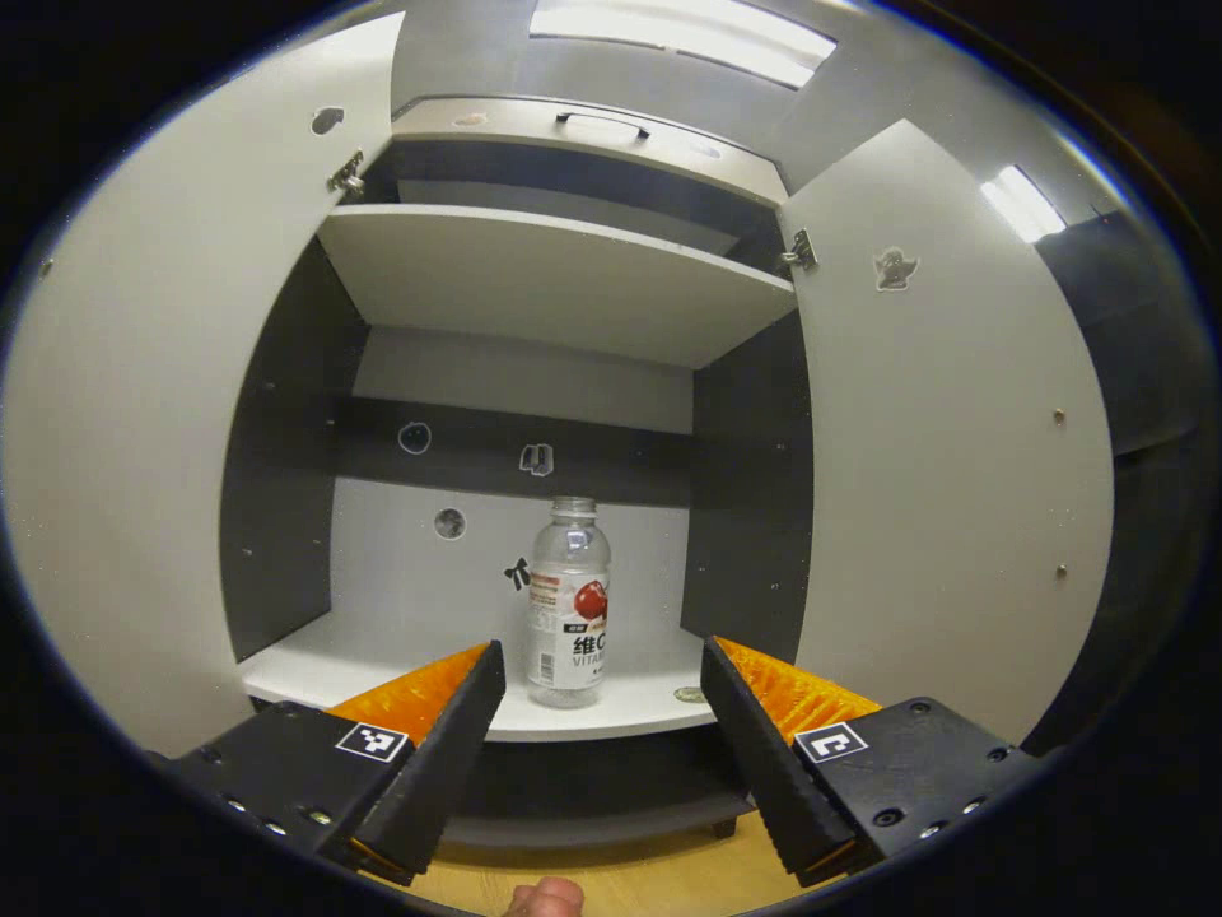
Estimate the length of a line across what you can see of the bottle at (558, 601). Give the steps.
Physical span ≈ 5.7 cm
Endpoints: (529, 601), (607, 603)
Span in pixels = sqrt((607 - 529)^2 + (603 - 601)^2) = 78 px
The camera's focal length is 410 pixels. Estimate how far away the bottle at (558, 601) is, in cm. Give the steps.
Depth = focal length * physical span / span in pixels = 410 * 5.7 / 78 = 30.0 cm
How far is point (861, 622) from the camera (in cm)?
23.0
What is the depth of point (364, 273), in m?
0.321
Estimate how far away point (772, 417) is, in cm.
38.6
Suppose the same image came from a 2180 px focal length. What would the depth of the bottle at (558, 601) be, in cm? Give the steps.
Depth = focal length * physical span / span in pixels = 2180 * 5.7 / 78 = 159.3 cm
